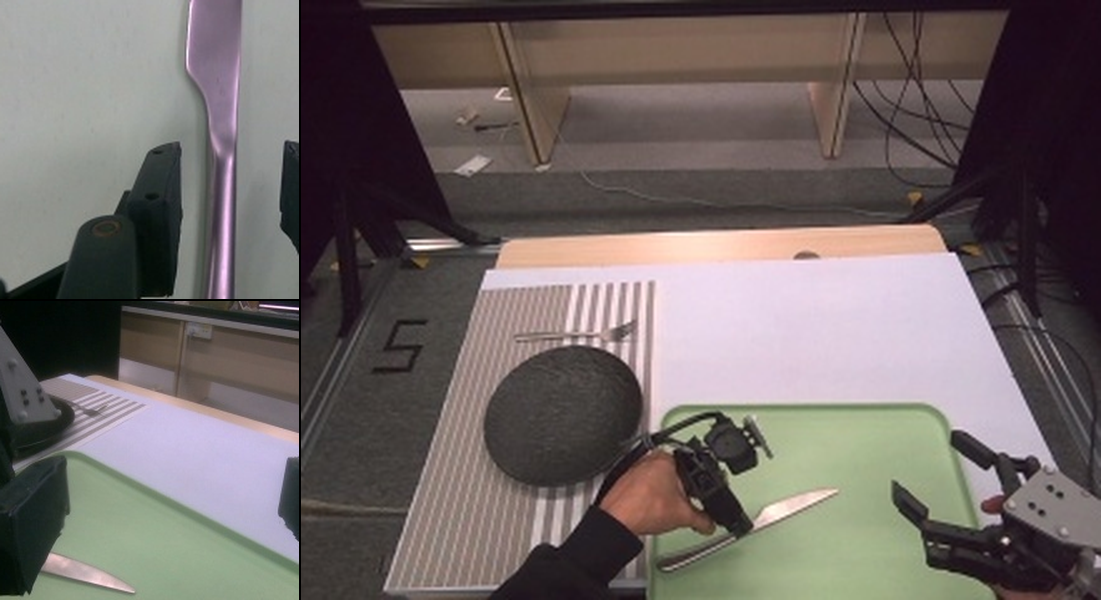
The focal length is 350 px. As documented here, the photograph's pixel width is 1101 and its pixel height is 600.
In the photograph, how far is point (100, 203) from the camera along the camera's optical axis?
13.8 centimetres

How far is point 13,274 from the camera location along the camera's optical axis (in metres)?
0.14

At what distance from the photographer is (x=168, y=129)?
0.457ft

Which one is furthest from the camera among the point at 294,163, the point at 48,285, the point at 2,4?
the point at 2,4

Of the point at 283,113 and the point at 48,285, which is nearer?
the point at 48,285

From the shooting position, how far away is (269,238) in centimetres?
14.6

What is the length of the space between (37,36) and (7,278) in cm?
8.9

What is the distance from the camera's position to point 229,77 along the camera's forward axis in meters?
0.14

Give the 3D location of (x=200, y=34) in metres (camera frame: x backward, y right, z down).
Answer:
(-0.137, 0.020, -0.046)

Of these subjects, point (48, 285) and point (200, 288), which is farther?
point (200, 288)

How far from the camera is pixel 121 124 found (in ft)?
0.45

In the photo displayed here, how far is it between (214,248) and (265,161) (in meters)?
0.04

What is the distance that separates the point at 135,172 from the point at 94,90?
0.115 ft

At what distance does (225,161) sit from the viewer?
0.14 metres

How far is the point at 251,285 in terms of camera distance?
0.480 feet

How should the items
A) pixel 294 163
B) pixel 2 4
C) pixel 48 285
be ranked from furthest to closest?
pixel 2 4, pixel 294 163, pixel 48 285

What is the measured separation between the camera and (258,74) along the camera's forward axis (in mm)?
142

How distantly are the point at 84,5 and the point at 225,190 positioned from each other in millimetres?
89

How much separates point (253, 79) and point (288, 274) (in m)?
0.09

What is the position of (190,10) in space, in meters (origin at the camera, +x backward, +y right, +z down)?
(-0.137, 0.016, -0.055)

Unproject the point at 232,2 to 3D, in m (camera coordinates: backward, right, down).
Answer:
(-0.137, 0.034, -0.060)

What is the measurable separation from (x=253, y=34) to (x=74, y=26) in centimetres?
7.1
